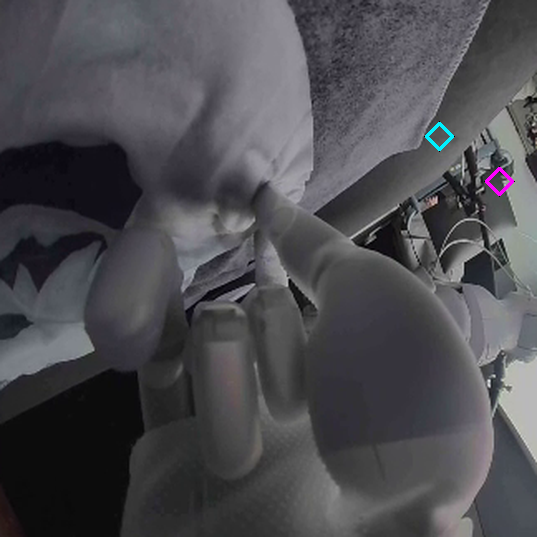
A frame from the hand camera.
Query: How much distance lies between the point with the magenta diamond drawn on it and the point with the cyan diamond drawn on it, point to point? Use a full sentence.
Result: The distance from the point with the magenta diamond drawn on it to the point with the cyan diamond drawn on it is 50.6 inches.
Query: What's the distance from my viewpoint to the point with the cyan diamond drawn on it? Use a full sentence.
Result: Seen from the camera, the point with the cyan diamond drawn on it lies at a depth of 6.9 inches.
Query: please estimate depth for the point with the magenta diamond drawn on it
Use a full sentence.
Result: Looking through the camera, the point with the magenta diamond drawn on it is about 30.3 inches away.
